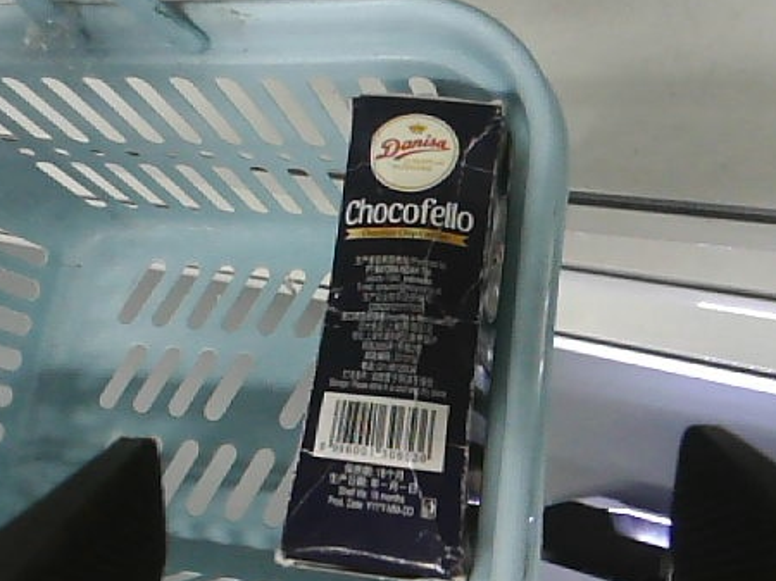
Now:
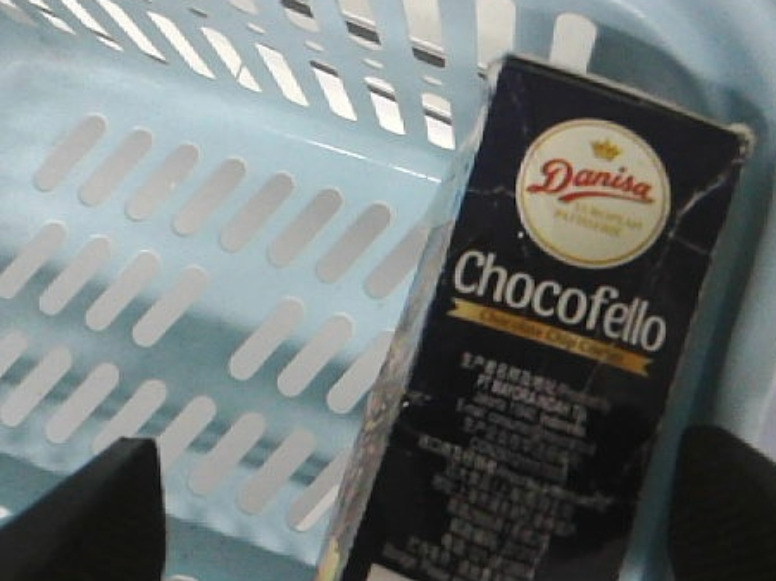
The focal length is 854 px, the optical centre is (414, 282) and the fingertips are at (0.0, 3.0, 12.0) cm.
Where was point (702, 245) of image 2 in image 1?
[485, 167]
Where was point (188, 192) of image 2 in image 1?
[230, 299]
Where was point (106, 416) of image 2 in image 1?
[194, 480]
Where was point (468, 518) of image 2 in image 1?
[373, 348]
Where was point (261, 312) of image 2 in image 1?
[296, 374]
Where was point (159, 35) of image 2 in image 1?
[188, 184]
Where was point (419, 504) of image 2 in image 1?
[346, 350]
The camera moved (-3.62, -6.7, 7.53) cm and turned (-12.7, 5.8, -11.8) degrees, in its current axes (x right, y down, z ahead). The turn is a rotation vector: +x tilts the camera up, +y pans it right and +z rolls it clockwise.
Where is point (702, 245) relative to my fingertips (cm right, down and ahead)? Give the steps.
In image 1: (485, 167)
Lens distortion: small
Without the rotation = (485, 167) rotated by (12.7, -5.8, 11.8) degrees = (443, -24)
Parallax in y = -24 - 245 = -269 px
Pixels from centre = -24 - 282 = -306 px
Depth = (focal length * move down - pixels from centre * move ahead) / parallax = (854 * (-6.7) - (-306) * 7.53) / (-269) = (-5721.8 - (-2304.18)) / (-269) = -3417.62 / (-269) = 12.7 cm
Right of the camera = (x - centre x) * depth / focal length = (702 - 414) * 12.7 / 854 = 4.3 cm
Down from the camera = (y - centre y) * depth / focal length = (245 - 282) * 12.7 / 854 = -0.6 cm
Offset = (right, down, depth) - fingertips = (4.3, -0.6, 12.7) - (0.0, 3.0, 12.0) = (4.3, -3.6, 0.7) cm
If I closed now, would that point be between the fingertips? no
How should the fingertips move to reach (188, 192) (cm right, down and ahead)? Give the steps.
In image 1: (230, 299)
Lens distortion: small
Without the rotation = (230, 299) rotated by (12.7, -5.8, 11.8) degrees = (152, 56)
Parallax in y = 56 - 192 = -136 px
Pixels from centre = 56 - 282 = -226 px
Depth = (focal length * move down - pixels from centre * move ahead) / parallax = (854 * (-6.7) - (-226) * 7.53) / (-136) = (-5721.8 - (-1701.78)) / (-136) = -4020.02 / (-136) = 29.6 cm
Right of the camera = (x - centre x) * depth / focal length = (188 - 414) * 29.6 / 854 = -7.8 cm
Down from the camera = (y - centre y) * depth / focal length = (192 - 282) * 29.6 / 854 = -3.1 cm
Offset = (right, down, depth) - fingertips = (-7.8, -3.1, 29.6) - (0.0, 3.0, 12.0) = (-7.8, -6.1, 17.6) cm
If I closed now, would that point be between the fingertips? no
